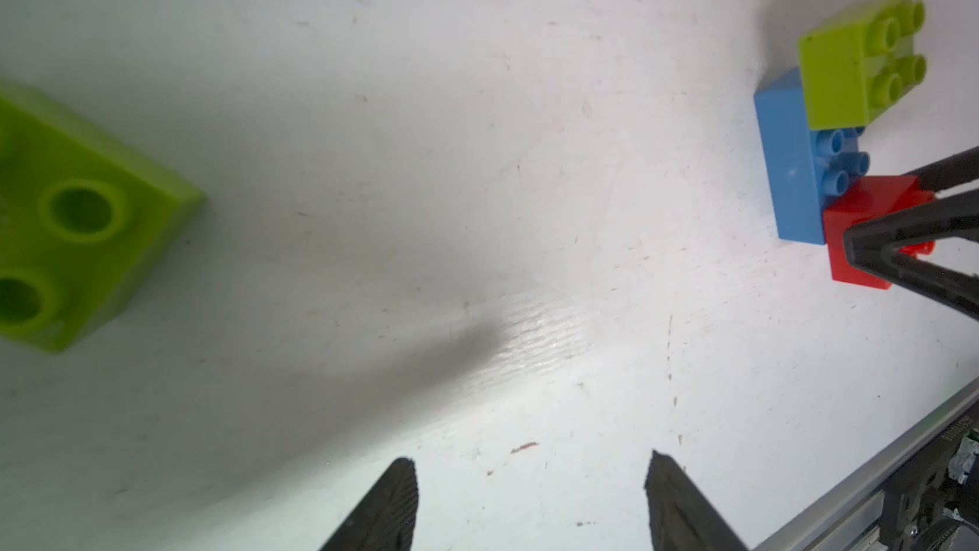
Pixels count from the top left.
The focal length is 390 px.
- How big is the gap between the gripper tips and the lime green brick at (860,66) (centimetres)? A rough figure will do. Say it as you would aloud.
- Fifteen centimetres.
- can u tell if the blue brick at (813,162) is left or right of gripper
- Right.
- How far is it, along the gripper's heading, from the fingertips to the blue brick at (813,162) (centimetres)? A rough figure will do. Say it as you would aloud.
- Nine centimetres.
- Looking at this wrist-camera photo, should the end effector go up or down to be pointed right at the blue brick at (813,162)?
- Up.
